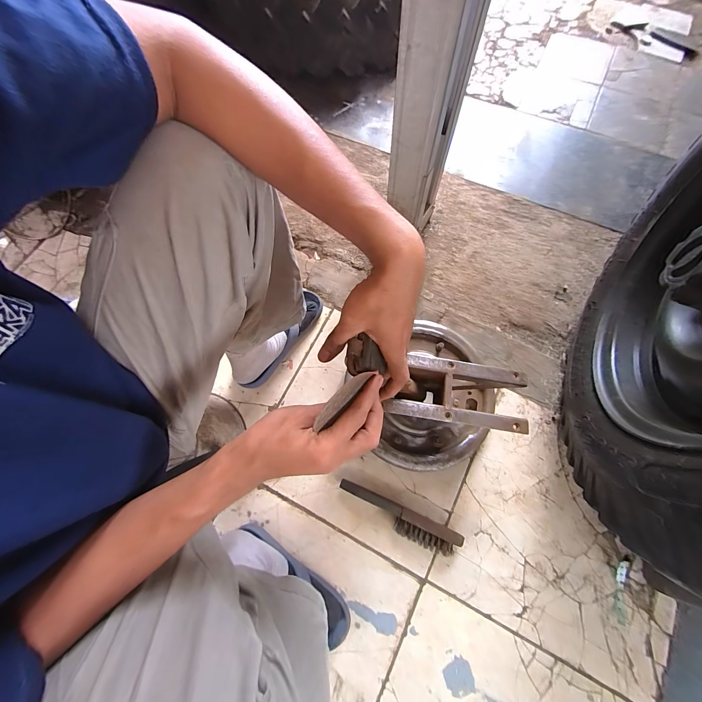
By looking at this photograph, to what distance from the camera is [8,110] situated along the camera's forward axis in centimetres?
15.7

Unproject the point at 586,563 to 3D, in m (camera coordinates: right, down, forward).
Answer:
(0.427, 0.386, 0.536)

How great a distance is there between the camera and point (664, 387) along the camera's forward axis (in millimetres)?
421

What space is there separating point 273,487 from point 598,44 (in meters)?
1.59

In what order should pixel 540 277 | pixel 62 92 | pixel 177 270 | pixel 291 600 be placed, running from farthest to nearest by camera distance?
pixel 540 277 → pixel 291 600 → pixel 177 270 → pixel 62 92

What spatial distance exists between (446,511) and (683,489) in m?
0.36

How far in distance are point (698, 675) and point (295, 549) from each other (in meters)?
0.68

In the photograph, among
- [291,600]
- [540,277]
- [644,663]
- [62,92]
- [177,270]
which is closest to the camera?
[62,92]

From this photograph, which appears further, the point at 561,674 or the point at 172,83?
the point at 561,674

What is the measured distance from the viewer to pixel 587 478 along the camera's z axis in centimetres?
43.4

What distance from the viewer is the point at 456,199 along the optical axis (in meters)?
0.78

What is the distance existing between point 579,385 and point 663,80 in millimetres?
1077

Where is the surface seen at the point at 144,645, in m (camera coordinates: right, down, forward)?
(-0.163, 0.232, 0.233)

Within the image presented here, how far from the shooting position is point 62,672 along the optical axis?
0.22 metres

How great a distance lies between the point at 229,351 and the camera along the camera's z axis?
0.49 meters

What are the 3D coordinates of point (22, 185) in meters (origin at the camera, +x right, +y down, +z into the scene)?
(-0.205, -0.104, 0.185)

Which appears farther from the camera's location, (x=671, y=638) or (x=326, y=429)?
(x=671, y=638)

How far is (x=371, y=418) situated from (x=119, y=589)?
256 millimetres

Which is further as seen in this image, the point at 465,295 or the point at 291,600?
the point at 465,295

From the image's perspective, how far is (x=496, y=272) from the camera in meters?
0.72

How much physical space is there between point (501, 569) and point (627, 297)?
540mm

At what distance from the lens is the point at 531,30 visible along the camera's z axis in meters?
0.97

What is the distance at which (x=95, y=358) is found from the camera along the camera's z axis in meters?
0.27
